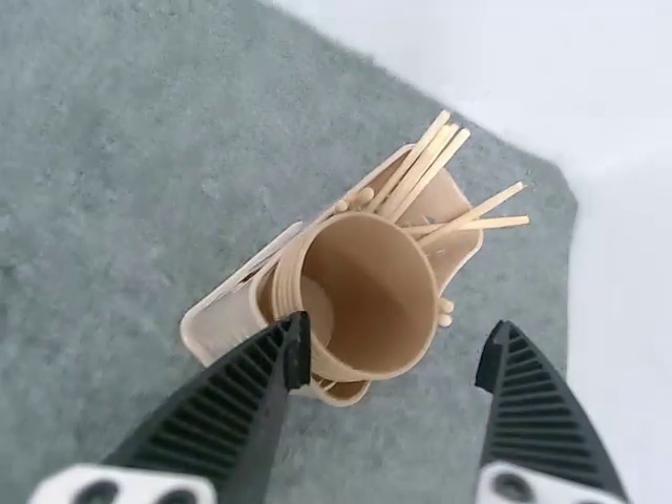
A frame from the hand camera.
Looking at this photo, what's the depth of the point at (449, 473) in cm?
41.6 cm
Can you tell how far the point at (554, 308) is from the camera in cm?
53.1 cm
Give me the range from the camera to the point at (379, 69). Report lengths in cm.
49.4 cm
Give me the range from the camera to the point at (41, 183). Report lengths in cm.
32.1 cm
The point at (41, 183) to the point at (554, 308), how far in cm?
50.2 cm
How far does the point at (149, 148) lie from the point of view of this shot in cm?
36.1 cm
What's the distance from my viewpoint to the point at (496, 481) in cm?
7.6 cm
